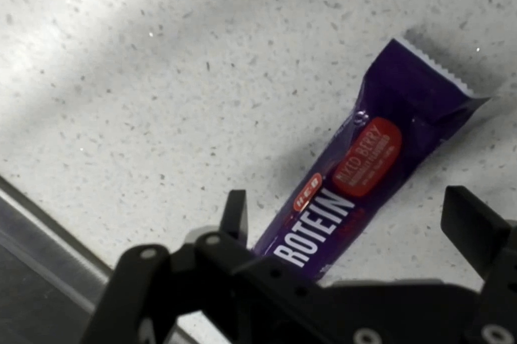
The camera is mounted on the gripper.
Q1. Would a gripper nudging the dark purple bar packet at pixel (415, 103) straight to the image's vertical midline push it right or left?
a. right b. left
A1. b. left

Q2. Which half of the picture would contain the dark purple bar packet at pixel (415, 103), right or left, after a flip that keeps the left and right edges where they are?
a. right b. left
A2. a. right

